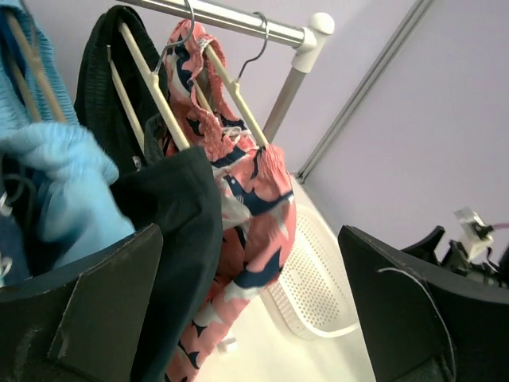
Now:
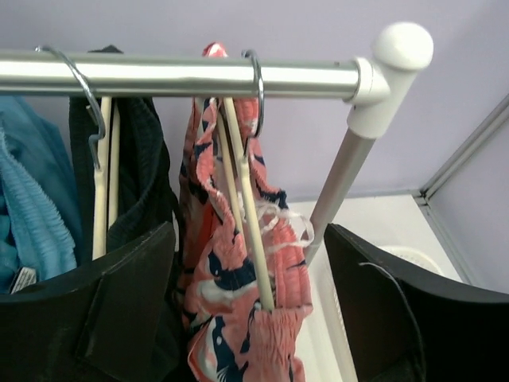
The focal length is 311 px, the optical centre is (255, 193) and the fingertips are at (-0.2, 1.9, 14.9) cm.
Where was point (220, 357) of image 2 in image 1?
[235, 190]
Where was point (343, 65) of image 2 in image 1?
[297, 28]
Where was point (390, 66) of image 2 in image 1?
[318, 30]
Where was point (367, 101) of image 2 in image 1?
[305, 49]
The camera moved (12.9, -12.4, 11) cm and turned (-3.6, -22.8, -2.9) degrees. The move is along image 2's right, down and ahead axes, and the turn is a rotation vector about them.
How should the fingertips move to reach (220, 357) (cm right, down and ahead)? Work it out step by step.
Same point in image 1: (235, 190)
Lens distortion: small
With the camera's turn undone = (235, 190) rotated by (3.6, 22.8, 2.9) degrees = (364, 172)
Shift in y = 172 − 357 = -185 px
Pixels from centre = 172 − 193 = -21 px
Depth = (focal length × move down − pixels from centre × move ahead) ÷ shift = (311 × (-12.4) − (-21) × 11) ÷ (-185) = (-3856.4 − (-231)) ÷ (-185) = -3625.4 ÷ (-185) = 19.6 cm
Right of the camera = (x − centre x) × depth ÷ focal length = (220 − 255) × 19.6 ÷ 311 = -2.2 cm
Down from the camera = (y − centre y) × depth ÷ focal length = (357 − 193) × 19.6 ÷ 311 = 10.3 cm
Offset = (right, down, depth) − fingertips = (-2.2, 10.3, 19.6) − (-0.2, 1.9, 14.9) = (-2.0, 8.4, 4.7) cm
Would the fingertips close on that exact spot? no
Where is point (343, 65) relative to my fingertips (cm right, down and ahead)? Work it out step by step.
Same point in image 1: (297, 28)
Lens distortion: small
With the camera's turn undone = (297, 28) rotated by (3.6, 22.8, 2.9) degrees = (455, -21)
Shift in x = 455 − 343 = 112 px
Pixels from centre = 455 − 255 = 200 px
Depth = (focal length × move right − pixels from centre × move ahead) ÷ shift = (311 × 12.9 − 200 × 11) ÷ 112 = (4011.9 − 2200) ÷ 112 = 1811.9 ÷ 112 = 16.2 cm
Right of the camera = (x − centre x) × depth ÷ focal length = (343 − 255) × 16.2 ÷ 311 = 4.6 cm
Down from the camera = (y − centre y) × depth ÷ focal length = (65 − 193) × 16.2 ÷ 311 = -6.7 cm
Offset = (right, down, depth) − fingertips = (4.6, -6.7, 16.2) − (-0.2, 1.9, 14.9) = (4.8, -8.6, 1.3) cm
Would the fingertips close on that exact spot? no
